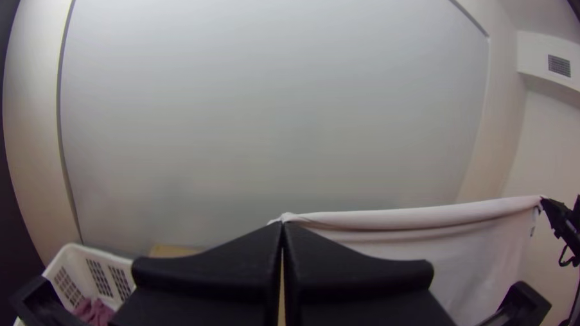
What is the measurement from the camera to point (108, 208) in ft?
2.020

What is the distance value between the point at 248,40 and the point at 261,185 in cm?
40.9

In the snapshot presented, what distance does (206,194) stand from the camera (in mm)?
636

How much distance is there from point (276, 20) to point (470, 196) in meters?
0.994

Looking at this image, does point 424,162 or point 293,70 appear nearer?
point 293,70

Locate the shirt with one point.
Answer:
(398, 219)

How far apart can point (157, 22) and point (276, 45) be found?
367 millimetres

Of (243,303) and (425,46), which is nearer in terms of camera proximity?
(243,303)

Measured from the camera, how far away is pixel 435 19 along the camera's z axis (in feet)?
1.672

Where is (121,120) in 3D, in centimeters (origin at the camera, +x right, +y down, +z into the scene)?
(-52.7, -14.0, 54.1)

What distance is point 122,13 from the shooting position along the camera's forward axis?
0.424 m

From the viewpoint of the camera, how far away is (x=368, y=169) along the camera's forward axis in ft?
2.139

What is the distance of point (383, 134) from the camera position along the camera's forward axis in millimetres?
620

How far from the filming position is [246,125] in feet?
1.932

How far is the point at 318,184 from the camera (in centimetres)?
65.2

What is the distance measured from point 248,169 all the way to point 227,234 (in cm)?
23.9

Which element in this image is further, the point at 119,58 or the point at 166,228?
the point at 166,228

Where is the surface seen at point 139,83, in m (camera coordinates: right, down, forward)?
(-0.446, -0.242, 0.518)
